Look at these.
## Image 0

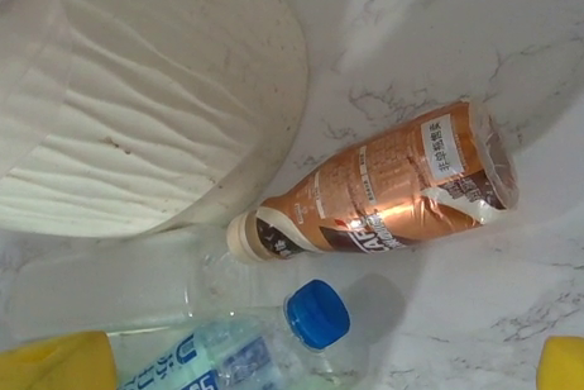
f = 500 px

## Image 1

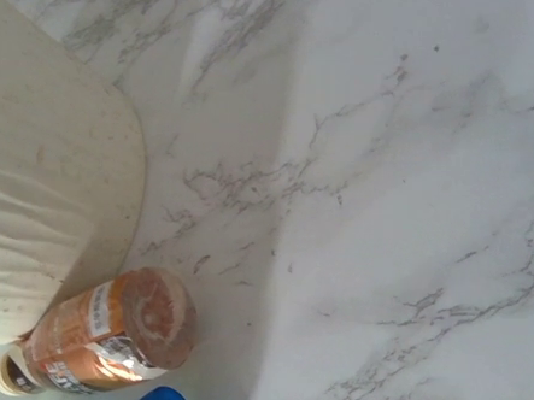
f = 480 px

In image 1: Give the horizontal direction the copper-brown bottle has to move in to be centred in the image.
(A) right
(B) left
A

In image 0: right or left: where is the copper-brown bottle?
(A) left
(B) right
B

